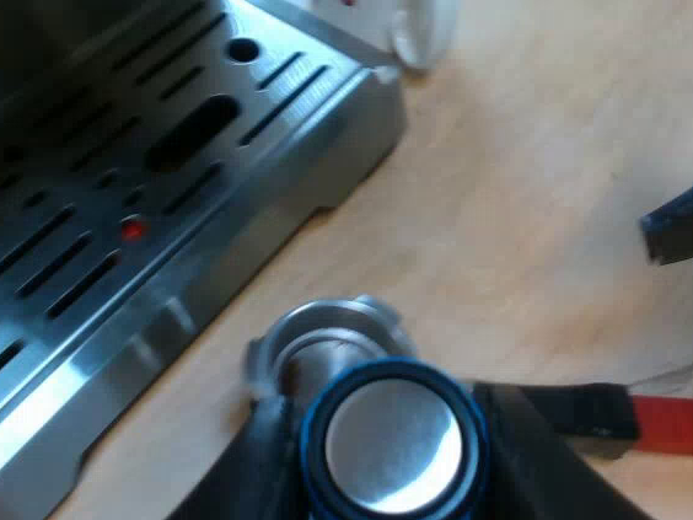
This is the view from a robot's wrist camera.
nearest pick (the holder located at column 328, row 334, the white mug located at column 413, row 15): the holder
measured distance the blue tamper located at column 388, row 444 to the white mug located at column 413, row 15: 0.369 m
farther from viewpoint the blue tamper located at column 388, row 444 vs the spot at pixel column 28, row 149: the spot at pixel column 28, row 149
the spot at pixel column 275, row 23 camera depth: 0.388 m
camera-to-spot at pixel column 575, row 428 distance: 0.294 m
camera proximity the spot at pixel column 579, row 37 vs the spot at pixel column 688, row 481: the spot at pixel column 688, row 481
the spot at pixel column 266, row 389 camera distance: 0.256 m
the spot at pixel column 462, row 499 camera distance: 0.093 m
